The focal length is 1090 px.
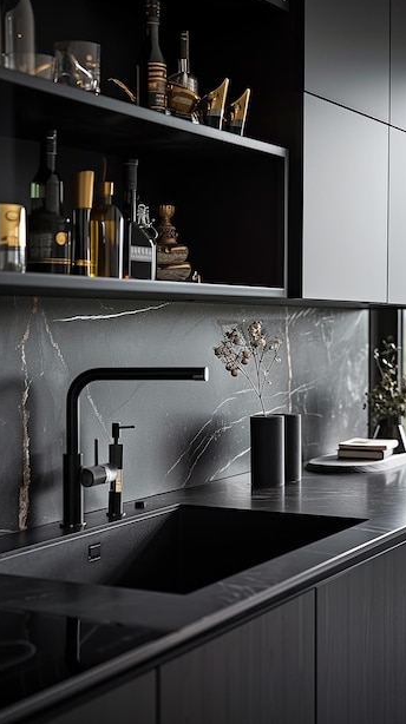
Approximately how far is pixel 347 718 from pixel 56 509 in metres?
0.76

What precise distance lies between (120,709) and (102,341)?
125cm

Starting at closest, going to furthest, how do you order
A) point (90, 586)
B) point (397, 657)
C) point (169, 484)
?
1. point (90, 586)
2. point (397, 657)
3. point (169, 484)

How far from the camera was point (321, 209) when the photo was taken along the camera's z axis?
2726 millimetres

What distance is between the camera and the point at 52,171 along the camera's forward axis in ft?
6.89

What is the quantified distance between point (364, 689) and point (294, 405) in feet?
4.44

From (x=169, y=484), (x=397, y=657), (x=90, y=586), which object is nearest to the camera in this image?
(x=90, y=586)

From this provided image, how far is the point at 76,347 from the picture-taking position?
2.46 metres

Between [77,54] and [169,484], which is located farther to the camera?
[169,484]

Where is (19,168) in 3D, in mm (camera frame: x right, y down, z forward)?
(-375, -397, 2229)

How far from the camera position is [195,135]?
228cm

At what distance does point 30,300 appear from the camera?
231cm

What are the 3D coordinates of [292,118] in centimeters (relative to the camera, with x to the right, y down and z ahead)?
(22, -59, 264)

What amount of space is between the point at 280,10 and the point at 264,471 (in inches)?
46.0

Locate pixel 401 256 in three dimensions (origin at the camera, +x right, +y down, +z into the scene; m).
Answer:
(0.59, -0.31, 3.24)

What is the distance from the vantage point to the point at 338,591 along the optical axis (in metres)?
2.03

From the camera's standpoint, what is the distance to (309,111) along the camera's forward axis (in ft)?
8.71

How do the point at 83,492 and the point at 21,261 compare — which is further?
the point at 83,492

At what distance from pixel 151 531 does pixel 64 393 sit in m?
0.37

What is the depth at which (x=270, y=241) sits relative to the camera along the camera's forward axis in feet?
8.75

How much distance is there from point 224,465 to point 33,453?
0.85 metres

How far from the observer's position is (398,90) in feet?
10.4

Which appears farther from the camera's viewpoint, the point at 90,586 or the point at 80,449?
the point at 80,449
